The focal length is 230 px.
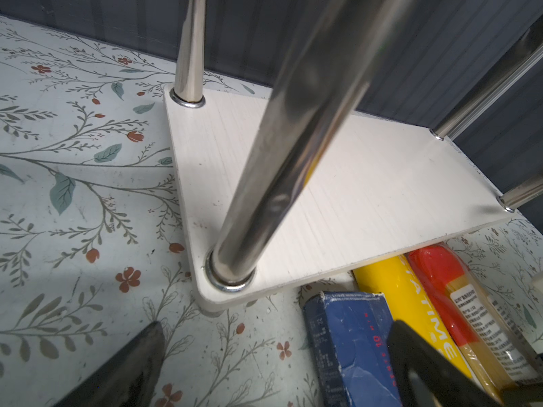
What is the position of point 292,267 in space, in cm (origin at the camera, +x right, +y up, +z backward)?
(1.4, -4.0, -15.2)

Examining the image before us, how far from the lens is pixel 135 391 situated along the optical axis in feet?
0.264

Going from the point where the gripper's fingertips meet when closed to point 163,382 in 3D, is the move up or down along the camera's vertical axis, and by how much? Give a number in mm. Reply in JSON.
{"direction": "down", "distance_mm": 55}

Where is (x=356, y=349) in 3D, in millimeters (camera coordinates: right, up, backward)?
(62, -98, -164)

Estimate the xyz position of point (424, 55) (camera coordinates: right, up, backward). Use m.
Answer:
(0.357, 0.322, -0.526)

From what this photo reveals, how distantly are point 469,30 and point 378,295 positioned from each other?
0.639 metres

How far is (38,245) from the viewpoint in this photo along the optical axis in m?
0.164

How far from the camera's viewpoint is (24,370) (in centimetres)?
12.9

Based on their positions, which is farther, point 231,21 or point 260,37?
point 260,37

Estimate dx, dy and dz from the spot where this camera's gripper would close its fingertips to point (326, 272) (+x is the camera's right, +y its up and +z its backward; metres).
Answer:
(0.037, 0.006, -0.066)

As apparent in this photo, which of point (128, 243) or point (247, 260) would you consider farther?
point (128, 243)

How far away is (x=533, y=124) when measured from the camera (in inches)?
22.82

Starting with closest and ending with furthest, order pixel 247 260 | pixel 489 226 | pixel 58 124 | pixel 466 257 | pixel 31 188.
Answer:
pixel 247 260
pixel 31 188
pixel 58 124
pixel 489 226
pixel 466 257

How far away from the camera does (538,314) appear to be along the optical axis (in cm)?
33.1

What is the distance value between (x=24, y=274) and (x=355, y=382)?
22.8cm

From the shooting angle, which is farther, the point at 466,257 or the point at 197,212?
the point at 466,257

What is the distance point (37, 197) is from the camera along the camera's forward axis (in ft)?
0.598

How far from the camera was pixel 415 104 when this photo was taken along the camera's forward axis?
2.089 ft

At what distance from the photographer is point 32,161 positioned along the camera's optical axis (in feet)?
0.646

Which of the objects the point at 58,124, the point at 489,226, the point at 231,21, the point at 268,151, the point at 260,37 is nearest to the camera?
the point at 268,151

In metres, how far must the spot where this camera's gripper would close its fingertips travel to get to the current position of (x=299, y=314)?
0.119

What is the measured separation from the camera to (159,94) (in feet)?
1.014

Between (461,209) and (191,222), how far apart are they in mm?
336

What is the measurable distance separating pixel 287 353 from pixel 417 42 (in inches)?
24.55

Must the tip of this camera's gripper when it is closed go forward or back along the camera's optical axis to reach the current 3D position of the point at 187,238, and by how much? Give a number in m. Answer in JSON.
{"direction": "forward", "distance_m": 0.047}

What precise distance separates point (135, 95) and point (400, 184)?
1.127ft

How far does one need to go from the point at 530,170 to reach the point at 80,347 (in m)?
0.926
